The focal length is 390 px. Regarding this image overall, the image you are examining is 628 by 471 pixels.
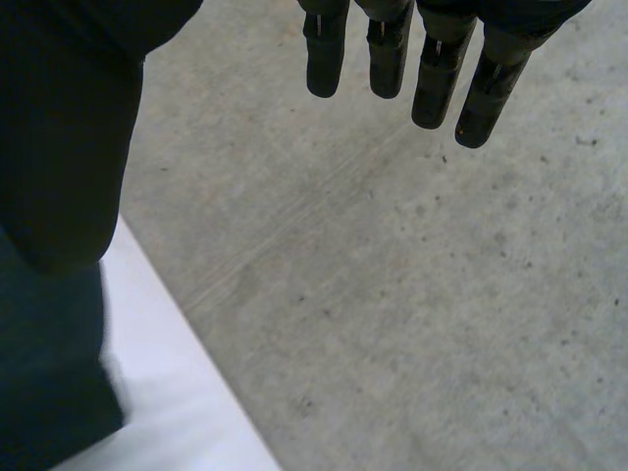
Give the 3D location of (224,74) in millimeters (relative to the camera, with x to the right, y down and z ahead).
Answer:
(-144, -264, 642)

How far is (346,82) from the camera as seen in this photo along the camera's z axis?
588mm

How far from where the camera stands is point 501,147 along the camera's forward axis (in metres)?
0.516

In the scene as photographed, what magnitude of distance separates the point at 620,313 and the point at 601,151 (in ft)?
0.662

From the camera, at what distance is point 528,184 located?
0.498 m

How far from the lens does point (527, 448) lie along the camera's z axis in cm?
43.7

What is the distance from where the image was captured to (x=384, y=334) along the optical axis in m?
0.498

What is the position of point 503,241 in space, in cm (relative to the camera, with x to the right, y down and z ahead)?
(24.6, 1.2, 49.0)

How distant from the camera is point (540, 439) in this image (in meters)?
0.436

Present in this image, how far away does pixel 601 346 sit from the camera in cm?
44.1

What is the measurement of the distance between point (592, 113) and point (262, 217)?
1.522 ft

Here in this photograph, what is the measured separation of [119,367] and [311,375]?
240 mm

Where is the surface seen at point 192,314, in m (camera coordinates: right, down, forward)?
(-0.172, 0.120, 0.563)

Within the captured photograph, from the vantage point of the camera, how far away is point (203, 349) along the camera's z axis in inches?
21.31

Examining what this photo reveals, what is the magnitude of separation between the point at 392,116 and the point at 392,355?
333mm

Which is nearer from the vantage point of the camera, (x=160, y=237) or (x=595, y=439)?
(x=595, y=439)

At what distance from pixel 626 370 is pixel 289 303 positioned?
40.2 centimetres

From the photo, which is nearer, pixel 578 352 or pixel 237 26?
pixel 578 352

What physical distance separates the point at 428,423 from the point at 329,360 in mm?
140

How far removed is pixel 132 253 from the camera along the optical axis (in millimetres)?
567
